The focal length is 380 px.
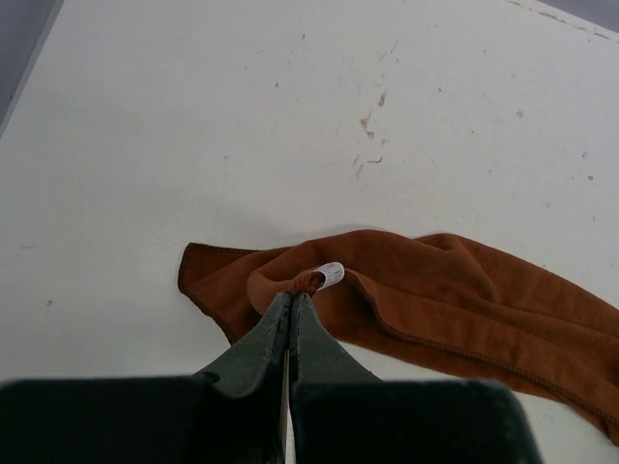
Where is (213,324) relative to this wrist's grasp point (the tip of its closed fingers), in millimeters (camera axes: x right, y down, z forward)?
(-77, 50, 165)

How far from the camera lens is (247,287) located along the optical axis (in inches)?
11.95

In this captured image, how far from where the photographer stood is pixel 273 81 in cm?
36.4

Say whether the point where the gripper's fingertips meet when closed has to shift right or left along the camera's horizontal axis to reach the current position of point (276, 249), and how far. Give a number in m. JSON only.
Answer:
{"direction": "left", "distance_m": 0.027}

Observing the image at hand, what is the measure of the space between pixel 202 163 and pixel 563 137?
1.295ft

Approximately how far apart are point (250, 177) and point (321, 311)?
13.5 cm

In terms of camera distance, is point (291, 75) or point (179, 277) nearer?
point (179, 277)

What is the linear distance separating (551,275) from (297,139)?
0.947 ft

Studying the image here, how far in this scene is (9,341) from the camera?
28.2cm

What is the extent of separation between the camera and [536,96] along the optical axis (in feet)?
1.398

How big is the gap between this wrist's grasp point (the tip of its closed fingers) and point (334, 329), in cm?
18.7

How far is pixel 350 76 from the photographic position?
15.04 inches

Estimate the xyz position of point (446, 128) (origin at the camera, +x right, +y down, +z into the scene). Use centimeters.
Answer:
(13.7, -11.2, 39.4)

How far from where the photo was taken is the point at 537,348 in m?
0.353

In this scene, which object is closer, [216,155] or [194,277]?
[194,277]

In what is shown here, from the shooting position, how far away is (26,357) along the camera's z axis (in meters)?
0.283

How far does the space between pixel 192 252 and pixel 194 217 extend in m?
0.031

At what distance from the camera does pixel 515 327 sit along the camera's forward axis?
1.167ft

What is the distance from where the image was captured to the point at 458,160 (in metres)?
0.390

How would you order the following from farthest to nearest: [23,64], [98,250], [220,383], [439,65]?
[439,65] → [23,64] → [98,250] → [220,383]

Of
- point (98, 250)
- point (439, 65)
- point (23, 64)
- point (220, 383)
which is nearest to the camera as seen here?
point (220, 383)

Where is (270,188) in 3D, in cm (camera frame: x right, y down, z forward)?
(-4.1, -4.3, 34.4)

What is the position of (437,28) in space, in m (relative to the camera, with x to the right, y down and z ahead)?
(0.136, -0.230, 0.415)

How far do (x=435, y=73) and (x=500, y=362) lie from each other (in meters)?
0.300

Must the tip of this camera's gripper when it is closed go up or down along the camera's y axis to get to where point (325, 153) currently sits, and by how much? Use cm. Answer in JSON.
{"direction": "up", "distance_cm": 10.3}

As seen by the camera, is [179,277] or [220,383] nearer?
[220,383]

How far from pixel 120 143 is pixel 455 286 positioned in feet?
1.069
